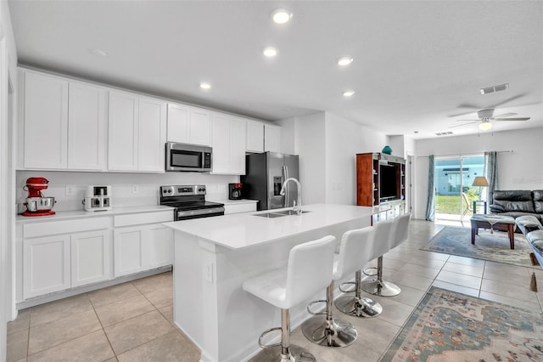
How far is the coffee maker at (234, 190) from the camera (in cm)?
487.5
